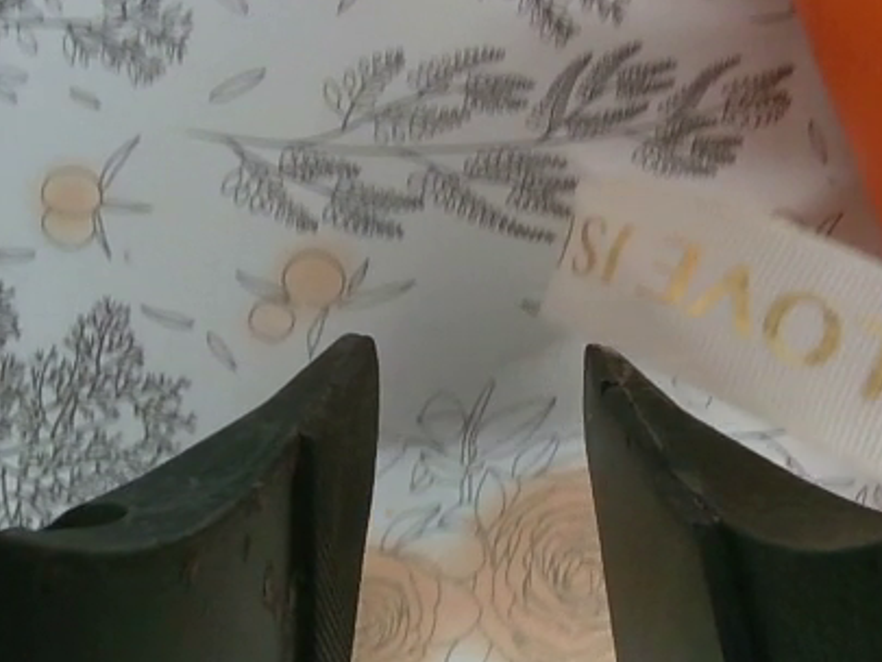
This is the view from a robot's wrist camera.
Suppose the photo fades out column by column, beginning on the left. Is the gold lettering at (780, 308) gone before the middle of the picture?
no

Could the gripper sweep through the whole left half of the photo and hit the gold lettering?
no

